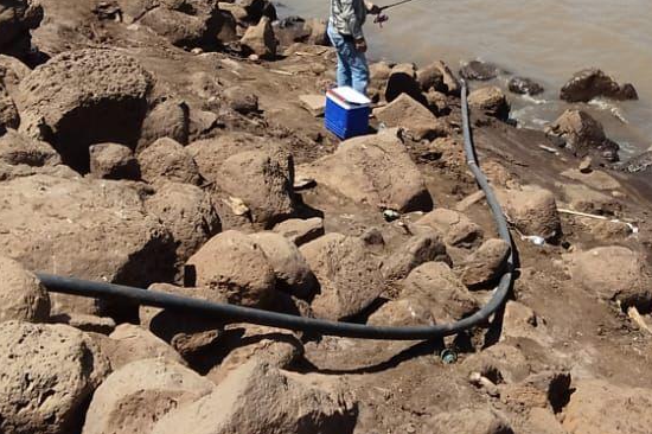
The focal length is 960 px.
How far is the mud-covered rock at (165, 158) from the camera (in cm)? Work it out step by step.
Edge pixels: (137, 160), (194, 160)
True size: about 34.9 cm
Size in pixels = 194 - 137 = 57 px
Depth = focal length * true size / size in pixels = 960 * 34.9 / 57 = 587.8 cm
